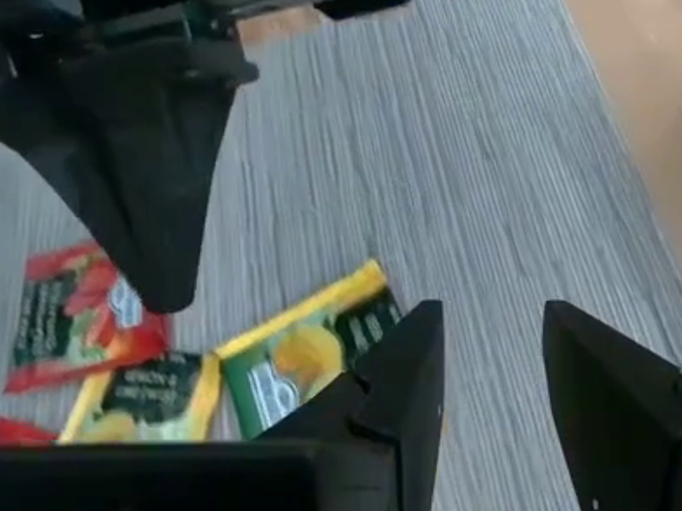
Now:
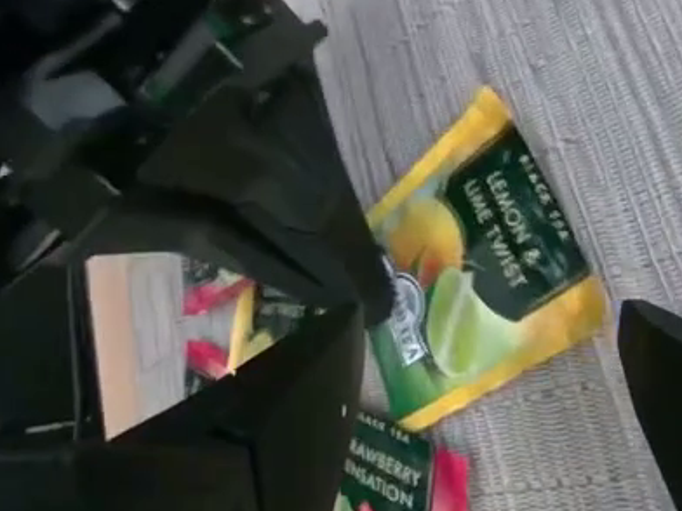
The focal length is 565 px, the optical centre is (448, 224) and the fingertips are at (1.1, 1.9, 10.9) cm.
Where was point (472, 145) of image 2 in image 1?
[356, 294]
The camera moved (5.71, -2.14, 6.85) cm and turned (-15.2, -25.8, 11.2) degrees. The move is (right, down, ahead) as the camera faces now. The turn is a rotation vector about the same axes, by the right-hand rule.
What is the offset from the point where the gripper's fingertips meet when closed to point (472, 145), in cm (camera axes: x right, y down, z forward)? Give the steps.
Match in image 1: (356, 294)
Lens distortion: small
Without the rotation = (356, 294) rotated by (15.2, 25.8, -11.2) degrees = (617, 132)
Parallax in x = 617 - 472 = 145 px
Pixels from centre = 617 - 448 = 169 px
Depth = (focal length * move right - pixels from centre * move ahead) / parallax = (565 * 5.71 - 169 * 6.85) / 145 = (3226.15 - 1157.65) / 145 = 2068.5 / 145 = 14.3 cm
Right of the camera = (x - centre x) * depth / focal length = (472 - 448) * 14.3 / 565 = 0.6 cm
Down from the camera = (y - centre y) * depth / focal length = (145 - 224) * 14.3 / 565 = -2.0 cm
From the fingertips = (right, down, depth) - fingertips = (0.6, -2.0, 14.3) - (1.1, 1.9, 10.9) = (-0.5, -3.9, 3.4) cm
Between the fingers? no
